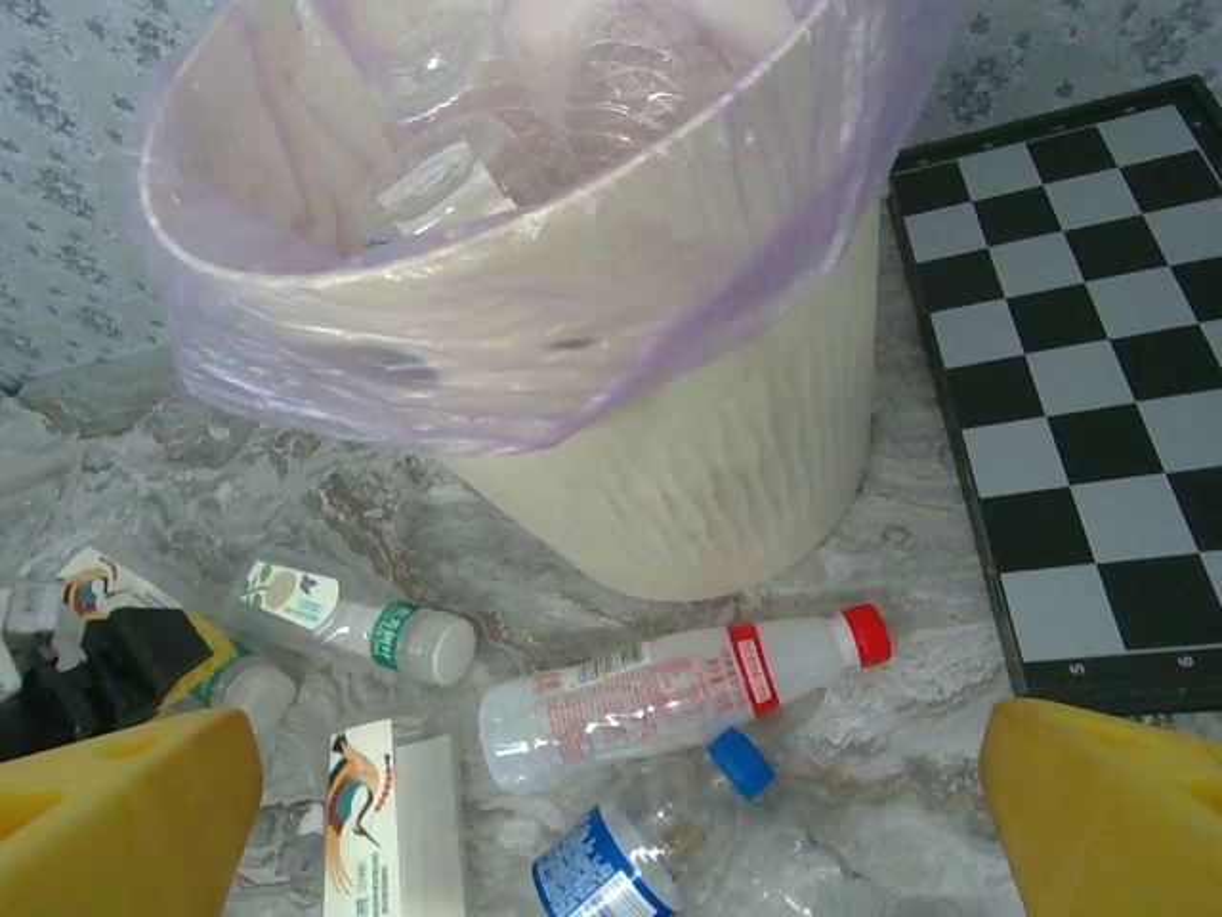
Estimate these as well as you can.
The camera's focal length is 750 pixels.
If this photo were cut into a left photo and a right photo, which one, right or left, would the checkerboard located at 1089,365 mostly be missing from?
left
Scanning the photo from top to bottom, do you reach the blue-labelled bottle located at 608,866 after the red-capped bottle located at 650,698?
yes
